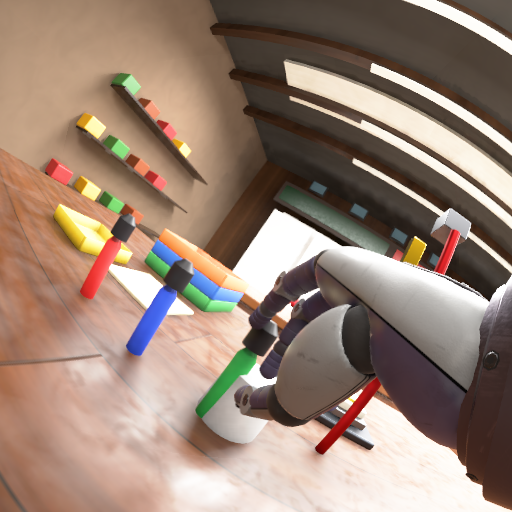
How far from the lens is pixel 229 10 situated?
2.647m

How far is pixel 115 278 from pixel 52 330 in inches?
8.80

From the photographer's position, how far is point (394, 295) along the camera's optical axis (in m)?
0.067

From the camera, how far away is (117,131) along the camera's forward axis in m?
3.016

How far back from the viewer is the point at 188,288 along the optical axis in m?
0.588

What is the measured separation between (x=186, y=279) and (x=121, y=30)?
3.688 m

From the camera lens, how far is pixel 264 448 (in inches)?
8.17

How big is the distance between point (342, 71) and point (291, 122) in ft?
6.371

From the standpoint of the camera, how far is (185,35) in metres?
2.775

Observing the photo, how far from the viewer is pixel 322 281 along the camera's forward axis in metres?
0.113

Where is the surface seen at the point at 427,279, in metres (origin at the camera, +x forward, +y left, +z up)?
(0.065, -0.051, -0.007)

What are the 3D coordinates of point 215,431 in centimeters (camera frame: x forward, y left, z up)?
(19.4, 3.7, -15.9)

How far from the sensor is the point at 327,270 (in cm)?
11.1

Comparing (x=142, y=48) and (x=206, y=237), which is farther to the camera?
(x=206, y=237)

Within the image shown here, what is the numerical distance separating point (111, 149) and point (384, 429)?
3718 mm

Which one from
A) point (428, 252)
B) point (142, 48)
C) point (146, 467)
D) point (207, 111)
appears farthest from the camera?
point (428, 252)

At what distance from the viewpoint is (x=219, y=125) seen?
15.750ft

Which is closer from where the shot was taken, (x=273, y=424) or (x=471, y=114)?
(x=273, y=424)

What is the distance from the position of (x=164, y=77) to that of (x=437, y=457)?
453.4 centimetres

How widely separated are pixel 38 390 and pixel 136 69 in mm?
3910

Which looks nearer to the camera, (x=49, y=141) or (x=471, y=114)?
(x=471, y=114)

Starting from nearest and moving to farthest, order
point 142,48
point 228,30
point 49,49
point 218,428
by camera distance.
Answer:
point 218,428
point 49,49
point 142,48
point 228,30

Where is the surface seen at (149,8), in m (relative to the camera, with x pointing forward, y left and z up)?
(2.036, 1.382, 3.211)
